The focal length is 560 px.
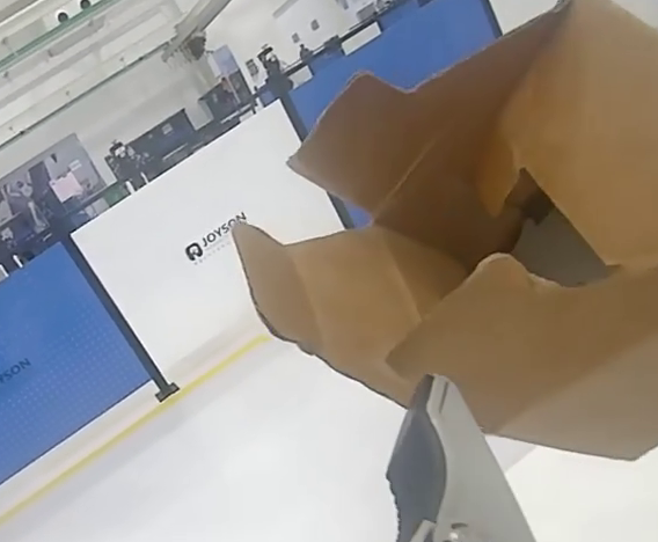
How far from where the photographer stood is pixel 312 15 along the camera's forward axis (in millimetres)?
5971

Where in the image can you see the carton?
[587,262]

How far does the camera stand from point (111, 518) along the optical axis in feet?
7.287

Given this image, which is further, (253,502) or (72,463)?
(72,463)

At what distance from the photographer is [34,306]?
2.736 meters

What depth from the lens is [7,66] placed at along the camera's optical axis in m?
4.745

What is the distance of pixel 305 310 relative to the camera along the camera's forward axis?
0.147 meters

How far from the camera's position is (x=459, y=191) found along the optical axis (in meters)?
0.194

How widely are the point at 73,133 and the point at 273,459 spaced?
14.023ft

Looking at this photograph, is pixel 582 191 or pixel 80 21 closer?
pixel 582 191

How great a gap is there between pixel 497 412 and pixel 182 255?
3155mm

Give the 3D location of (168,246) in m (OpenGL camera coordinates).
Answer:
(-0.889, 0.160, -3.139)

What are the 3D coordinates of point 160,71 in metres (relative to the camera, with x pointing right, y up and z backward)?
(-1.686, 2.073, -5.769)

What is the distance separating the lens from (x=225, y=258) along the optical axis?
3.331m

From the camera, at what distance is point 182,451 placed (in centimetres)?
253.6

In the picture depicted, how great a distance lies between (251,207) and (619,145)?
3.274 meters

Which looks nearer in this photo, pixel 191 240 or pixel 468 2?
pixel 191 240

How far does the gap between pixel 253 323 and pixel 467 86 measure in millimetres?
3358
